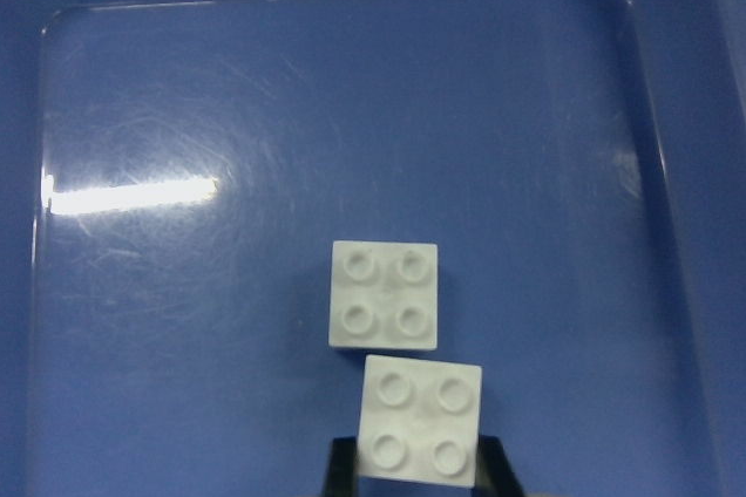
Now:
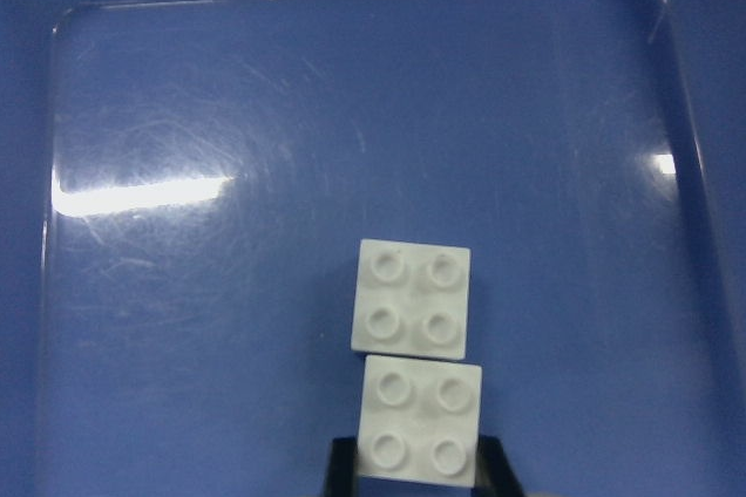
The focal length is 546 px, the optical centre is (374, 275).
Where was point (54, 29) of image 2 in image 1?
[43, 30]
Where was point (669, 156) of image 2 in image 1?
[632, 151]
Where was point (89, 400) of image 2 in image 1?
[78, 384]
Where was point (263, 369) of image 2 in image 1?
[244, 355]
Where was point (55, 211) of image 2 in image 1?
[45, 204]
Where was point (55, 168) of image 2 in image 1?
[45, 163]
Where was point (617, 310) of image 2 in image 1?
[582, 297]
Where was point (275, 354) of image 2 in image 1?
[255, 340]
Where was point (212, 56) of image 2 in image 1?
[196, 56]
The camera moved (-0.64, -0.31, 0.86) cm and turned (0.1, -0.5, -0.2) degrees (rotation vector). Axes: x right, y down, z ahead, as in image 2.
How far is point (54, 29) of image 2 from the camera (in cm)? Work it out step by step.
Same point in image 1: (43, 30)
Lens distortion: small
Without the rotation = (43, 30) rotated by (-0.1, 0.5, 0.2) degrees = (51, 31)
Parallax in x = 51 - 54 = -3 px, too small to triangulate
Depth by eye ≈ 18.9 cm
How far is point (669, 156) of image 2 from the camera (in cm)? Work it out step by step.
Same point in image 1: (632, 151)
Lens distortion: small
Without the rotation = (632, 151) rotated by (-0.1, 0.5, 0.2) degrees = (638, 152)
Parallax in x = 638 - 669 = -31 px
Pixels from centre = 638 - 374 = 264 px
Depth = (focal length · move right - pixels from centre · move ahead) / parallax = (546 · (-0.64) - 264 · 0.86) / (-31) = (-349.44 - 227.04) / (-31) = -576.48 / (-31) = 18.6 cm
